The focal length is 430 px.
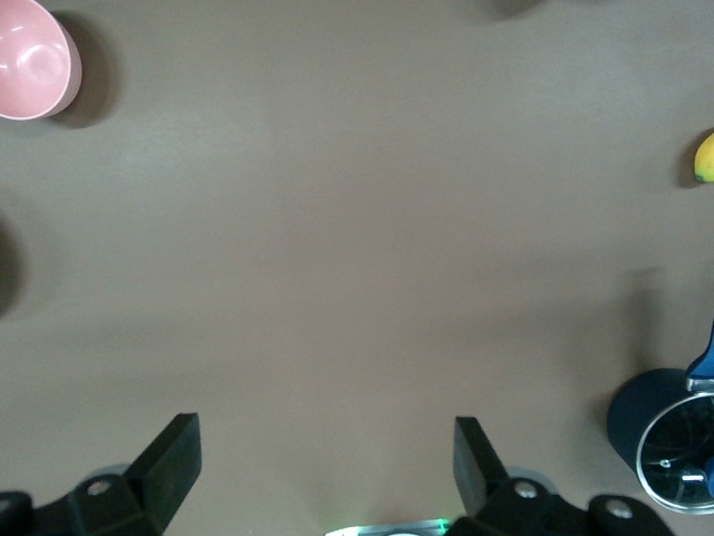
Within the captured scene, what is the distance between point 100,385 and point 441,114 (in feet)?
1.98

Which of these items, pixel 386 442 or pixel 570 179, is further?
pixel 386 442

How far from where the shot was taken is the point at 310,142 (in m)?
0.55

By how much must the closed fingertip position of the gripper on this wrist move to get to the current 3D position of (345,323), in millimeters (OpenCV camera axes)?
(-9, 13, 427)

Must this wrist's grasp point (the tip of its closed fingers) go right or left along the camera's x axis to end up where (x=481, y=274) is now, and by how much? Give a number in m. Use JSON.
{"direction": "right", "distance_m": 0.172}

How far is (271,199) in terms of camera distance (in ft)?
1.84

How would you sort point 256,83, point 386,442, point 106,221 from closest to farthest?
point 256,83, point 106,221, point 386,442

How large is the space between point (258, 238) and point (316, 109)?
18.0 cm

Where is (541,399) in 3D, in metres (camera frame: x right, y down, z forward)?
(0.256, 0.183, 0.606)

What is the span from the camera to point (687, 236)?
55.7 centimetres

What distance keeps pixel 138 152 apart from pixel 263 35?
0.715ft

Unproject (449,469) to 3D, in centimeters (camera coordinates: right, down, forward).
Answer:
(13.0, 29.2, 62.8)

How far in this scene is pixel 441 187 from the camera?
551 mm

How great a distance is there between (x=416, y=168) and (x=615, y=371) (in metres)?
0.39

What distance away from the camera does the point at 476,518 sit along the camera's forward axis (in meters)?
0.09

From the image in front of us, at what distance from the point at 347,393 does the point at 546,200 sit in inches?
14.69

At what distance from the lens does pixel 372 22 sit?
51.7cm

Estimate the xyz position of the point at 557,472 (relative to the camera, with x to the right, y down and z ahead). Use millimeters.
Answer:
(290, 298, 628)

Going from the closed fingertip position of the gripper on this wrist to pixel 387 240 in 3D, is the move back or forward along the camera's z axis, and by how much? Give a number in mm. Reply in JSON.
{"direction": "forward", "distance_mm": 401}

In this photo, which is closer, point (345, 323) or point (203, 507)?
point (345, 323)

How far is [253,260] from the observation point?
1.895 ft

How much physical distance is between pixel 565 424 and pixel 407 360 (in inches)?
9.73

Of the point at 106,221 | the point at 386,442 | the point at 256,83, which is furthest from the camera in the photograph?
the point at 386,442

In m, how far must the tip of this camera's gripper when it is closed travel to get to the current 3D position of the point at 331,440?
0.50

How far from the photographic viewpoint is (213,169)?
0.56m

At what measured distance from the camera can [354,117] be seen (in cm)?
53.8

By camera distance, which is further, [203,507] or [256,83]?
[203,507]
